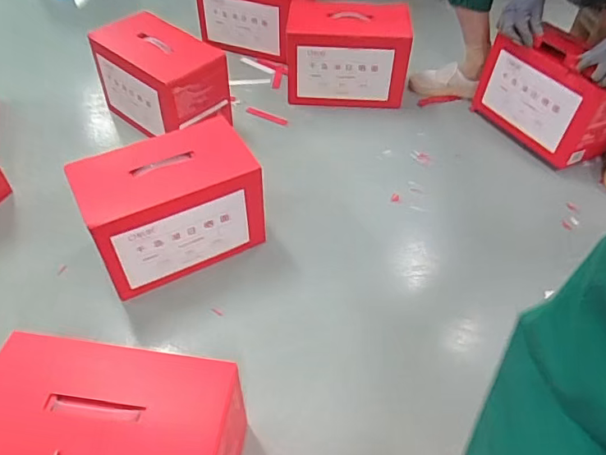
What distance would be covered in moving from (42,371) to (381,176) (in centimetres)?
83.5

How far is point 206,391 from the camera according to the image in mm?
624

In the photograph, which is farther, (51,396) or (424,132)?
(424,132)

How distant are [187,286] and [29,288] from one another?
0.318 metres

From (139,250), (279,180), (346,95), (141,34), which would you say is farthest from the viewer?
(346,95)

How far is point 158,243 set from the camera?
0.907 m

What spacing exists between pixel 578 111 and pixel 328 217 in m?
0.599

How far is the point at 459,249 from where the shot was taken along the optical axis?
3.630ft

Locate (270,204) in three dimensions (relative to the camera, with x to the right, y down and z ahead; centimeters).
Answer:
(-7.0, -4.8, 109.6)

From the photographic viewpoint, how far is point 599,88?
109.1 cm

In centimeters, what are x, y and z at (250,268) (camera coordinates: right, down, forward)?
(-10.7, 8.2, 103.0)

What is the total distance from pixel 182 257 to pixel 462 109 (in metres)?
0.923

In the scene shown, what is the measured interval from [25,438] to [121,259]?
1.155 feet

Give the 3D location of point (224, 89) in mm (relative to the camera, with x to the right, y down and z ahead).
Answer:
(-192, -339, 1252)

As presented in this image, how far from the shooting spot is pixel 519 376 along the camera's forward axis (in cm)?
31.6

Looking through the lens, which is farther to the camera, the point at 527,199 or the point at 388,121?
the point at 388,121

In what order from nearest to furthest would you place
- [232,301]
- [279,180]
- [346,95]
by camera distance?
1. [232,301]
2. [279,180]
3. [346,95]

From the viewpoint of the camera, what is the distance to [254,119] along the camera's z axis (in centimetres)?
138.3

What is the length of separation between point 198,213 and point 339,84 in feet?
2.230

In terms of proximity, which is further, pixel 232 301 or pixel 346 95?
pixel 346 95

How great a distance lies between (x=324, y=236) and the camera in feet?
3.574

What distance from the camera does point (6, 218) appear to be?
1152mm

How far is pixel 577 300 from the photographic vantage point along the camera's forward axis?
0.274 meters
